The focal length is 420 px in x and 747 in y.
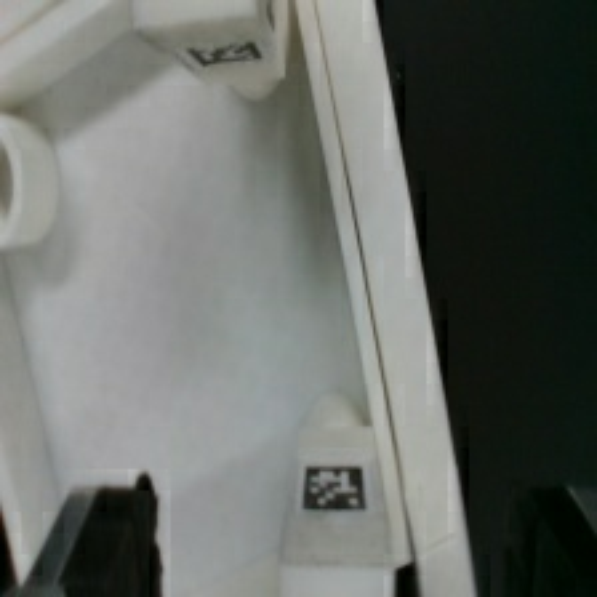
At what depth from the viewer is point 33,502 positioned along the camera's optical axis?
20.0 centimetres

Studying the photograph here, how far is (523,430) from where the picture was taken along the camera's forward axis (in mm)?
196

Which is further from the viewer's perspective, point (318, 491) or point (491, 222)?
point (491, 222)

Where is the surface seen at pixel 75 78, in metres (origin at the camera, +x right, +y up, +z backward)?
(-0.103, 0.055, -0.192)

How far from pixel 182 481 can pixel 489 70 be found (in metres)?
0.177

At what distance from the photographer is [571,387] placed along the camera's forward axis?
0.633ft

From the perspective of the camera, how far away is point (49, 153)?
192mm

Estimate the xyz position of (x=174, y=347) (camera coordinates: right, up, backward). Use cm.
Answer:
(-6.1, -1.5, -20.1)

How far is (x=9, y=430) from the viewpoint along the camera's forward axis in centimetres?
19.3

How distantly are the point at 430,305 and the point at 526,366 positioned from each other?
0.047m

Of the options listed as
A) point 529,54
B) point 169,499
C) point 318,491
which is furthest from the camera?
point 169,499

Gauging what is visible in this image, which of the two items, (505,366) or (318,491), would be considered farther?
(505,366)

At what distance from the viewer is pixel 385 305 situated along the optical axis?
16.8 cm

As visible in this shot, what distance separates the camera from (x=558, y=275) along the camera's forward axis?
0.621 feet

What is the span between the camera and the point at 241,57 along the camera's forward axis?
136mm

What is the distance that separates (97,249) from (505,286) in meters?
0.189

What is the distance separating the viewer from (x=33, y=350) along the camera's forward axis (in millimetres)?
204

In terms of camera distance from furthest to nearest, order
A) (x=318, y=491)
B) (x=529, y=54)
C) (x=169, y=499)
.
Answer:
(x=169, y=499), (x=529, y=54), (x=318, y=491)

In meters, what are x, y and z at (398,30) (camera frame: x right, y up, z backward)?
(0.042, 0.064, -0.184)

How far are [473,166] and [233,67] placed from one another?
0.357 feet

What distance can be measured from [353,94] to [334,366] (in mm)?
72

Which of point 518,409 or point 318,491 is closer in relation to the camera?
point 318,491

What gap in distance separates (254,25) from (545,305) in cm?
15.3
